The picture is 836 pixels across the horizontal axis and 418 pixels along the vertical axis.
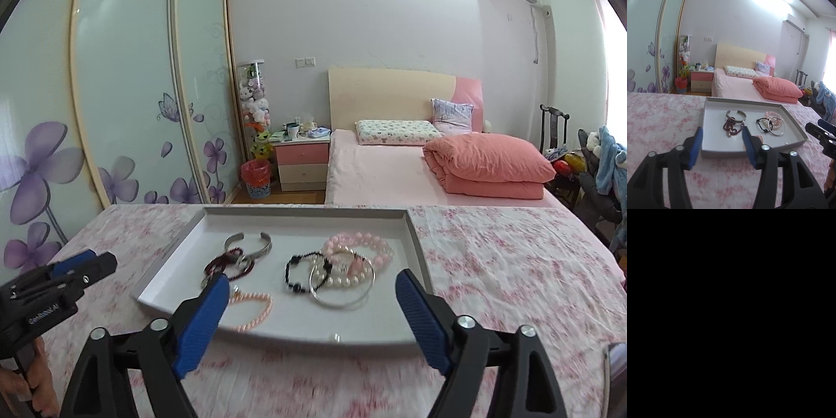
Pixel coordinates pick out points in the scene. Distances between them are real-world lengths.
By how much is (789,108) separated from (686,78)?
1.916m

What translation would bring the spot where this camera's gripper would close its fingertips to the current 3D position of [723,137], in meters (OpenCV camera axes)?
(-0.009, 0.049, 0.117)

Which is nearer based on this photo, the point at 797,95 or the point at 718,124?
the point at 718,124

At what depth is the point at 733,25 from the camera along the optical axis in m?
1.659

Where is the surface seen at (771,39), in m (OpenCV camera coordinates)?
(1.042, -1.627, 1.947)

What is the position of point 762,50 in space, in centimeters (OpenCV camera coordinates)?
(79.8, -132.3, 208.1)

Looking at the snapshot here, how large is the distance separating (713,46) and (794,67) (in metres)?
2.456

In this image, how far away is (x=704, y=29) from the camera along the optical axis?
159.8 centimetres

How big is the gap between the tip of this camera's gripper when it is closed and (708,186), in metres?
0.120

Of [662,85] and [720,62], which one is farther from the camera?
[720,62]

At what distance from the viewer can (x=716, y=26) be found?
161.4 centimetres

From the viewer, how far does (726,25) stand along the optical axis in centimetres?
163.1

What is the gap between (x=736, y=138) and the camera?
0.825ft

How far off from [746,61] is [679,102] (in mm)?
2091

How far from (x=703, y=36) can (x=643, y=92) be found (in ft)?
5.341

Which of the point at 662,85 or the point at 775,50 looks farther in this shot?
the point at 775,50

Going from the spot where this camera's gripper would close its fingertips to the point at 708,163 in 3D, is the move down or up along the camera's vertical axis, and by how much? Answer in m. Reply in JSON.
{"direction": "down", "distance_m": 0.088}

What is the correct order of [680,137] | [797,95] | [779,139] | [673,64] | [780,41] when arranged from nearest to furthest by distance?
[680,137] < [779,139] < [797,95] < [673,64] < [780,41]

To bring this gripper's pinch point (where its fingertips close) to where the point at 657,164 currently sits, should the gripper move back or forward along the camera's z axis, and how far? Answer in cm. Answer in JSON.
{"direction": "back", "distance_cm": 8.1}

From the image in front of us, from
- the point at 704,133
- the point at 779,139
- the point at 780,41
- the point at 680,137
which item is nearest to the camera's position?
the point at 680,137

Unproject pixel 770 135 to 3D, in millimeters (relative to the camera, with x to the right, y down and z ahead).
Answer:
(124, 97, 281)

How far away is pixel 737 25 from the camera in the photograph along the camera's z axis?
166.6cm

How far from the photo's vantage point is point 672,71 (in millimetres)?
1704

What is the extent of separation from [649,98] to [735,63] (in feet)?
6.626

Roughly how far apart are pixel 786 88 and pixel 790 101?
22.9 cm

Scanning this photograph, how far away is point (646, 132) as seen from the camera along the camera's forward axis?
0.186 m

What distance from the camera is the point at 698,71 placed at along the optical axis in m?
1.750
